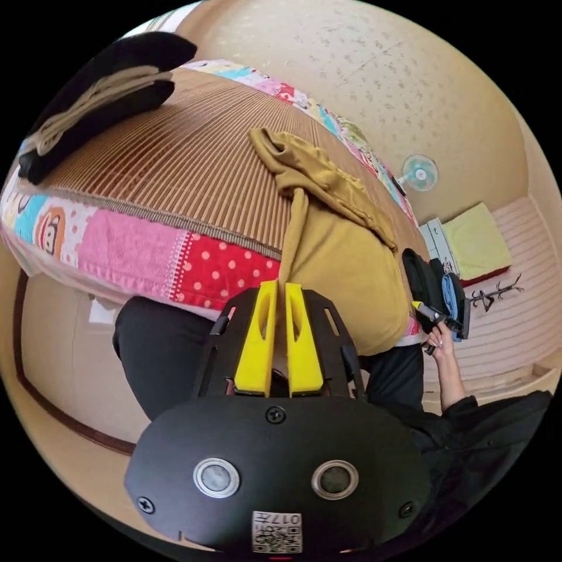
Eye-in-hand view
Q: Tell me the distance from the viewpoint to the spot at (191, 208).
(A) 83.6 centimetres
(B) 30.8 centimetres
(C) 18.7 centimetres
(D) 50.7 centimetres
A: (C)
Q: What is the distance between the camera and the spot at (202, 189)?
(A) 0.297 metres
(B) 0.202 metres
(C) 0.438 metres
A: (B)
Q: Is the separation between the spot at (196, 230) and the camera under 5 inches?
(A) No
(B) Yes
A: (A)
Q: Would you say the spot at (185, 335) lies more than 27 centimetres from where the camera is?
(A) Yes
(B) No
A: (B)
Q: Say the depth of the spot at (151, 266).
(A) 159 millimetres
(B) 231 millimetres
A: (A)
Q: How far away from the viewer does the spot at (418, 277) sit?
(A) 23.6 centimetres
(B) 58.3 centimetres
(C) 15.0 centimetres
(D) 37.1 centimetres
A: (B)
